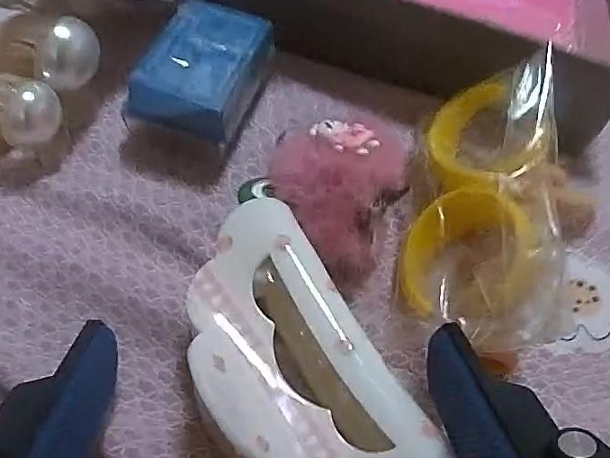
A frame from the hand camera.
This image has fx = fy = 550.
**Where in the image do you see the bag, and how far from the camera (in cm)? It may not be in the frame, in which case answer "skip".**
<476, 224>, 13 centimetres

**check: width of the blue box < 2 centimetres? Reply YES or NO. It may not be in the frame, in which case answer "skip".**
NO

**Locate a pink fluffy clip and estimate the distance from the camera (cm). It may not be in the frame, in which case answer "skip".**
<341, 179>, 13 centimetres

